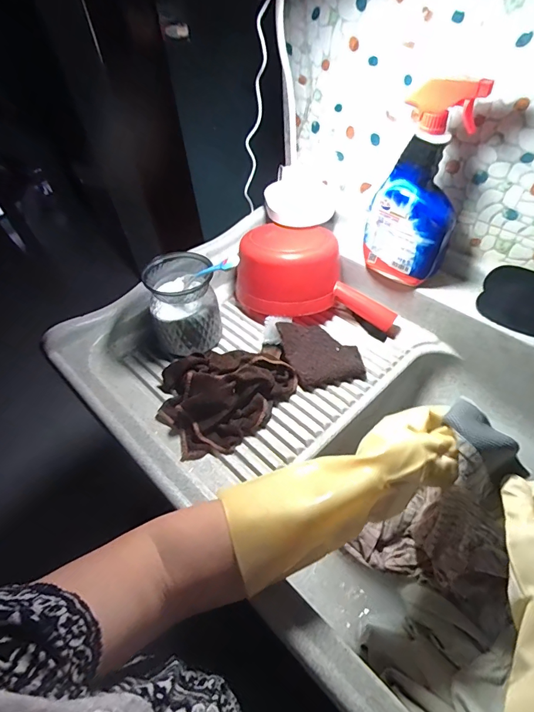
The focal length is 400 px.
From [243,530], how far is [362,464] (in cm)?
13.2

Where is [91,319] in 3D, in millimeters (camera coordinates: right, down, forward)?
(-269, -55, 608)

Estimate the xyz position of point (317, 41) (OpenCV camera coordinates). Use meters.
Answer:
(0.076, -0.473, 0.598)

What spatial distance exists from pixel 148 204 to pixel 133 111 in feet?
0.887

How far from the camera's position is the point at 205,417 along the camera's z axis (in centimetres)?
51.4

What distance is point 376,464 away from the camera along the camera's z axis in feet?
1.273

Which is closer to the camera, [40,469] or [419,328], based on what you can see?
[419,328]

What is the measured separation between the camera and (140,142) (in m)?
1.225

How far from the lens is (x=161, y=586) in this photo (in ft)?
1.025

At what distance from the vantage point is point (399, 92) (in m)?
0.560

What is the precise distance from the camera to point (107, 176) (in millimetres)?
1378

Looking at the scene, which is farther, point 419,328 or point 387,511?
point 419,328

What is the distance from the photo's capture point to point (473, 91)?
1.461 feet

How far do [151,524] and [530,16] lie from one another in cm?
63.8

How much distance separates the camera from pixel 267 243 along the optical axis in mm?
647

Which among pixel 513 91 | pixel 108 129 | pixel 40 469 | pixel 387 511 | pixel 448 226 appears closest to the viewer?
pixel 387 511

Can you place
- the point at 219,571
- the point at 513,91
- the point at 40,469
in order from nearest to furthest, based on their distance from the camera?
the point at 219,571
the point at 513,91
the point at 40,469

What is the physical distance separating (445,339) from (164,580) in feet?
1.760

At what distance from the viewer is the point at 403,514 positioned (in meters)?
0.532

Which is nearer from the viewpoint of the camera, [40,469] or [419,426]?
[419,426]

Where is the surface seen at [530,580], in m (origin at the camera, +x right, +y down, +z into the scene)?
(0.223, 0.190, 0.337)

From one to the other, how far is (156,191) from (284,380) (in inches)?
40.18

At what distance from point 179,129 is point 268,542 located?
1254mm
